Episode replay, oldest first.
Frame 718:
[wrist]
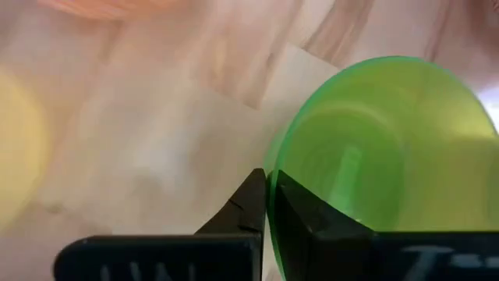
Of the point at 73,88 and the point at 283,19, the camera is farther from the point at 283,19.
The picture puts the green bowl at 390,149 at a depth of 15.0 cm.
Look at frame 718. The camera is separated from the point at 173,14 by 14.9 cm.
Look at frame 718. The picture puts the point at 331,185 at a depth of 14.7 cm.
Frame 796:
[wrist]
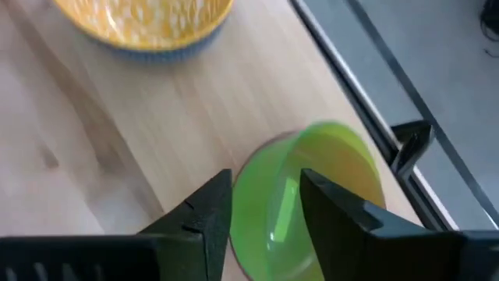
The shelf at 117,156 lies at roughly 23.4 cm from the camera.
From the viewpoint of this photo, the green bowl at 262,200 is 15.1 cm away.
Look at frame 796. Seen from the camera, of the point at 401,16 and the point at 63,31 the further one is the point at 401,16.
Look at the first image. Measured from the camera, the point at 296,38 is 16.3 cm away.
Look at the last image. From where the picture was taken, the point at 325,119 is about 24.2 cm away.
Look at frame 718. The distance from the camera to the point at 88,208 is 13.2 cm.
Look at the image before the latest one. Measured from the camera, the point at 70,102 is 13.4 cm away.
